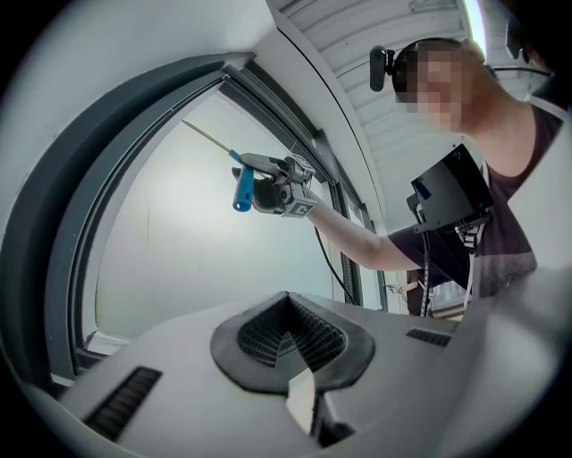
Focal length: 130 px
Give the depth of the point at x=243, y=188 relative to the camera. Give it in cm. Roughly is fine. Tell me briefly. Somewhere near 21 centimetres.
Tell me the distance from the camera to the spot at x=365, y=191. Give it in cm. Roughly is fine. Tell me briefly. Its depth is about 203 centimetres.
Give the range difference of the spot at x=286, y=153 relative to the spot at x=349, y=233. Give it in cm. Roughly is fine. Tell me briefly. Roughly 33 centimetres farther from the camera.
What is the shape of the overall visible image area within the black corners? Roughly circular
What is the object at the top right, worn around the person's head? A head strap with a black device
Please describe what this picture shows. A wide-angle view shows a person with a blurred face, wearing a dark top and head-mounted gear, reaching out with a hand-mounted device and a blue-handled tool in front of a large pale panel in a dark frame.
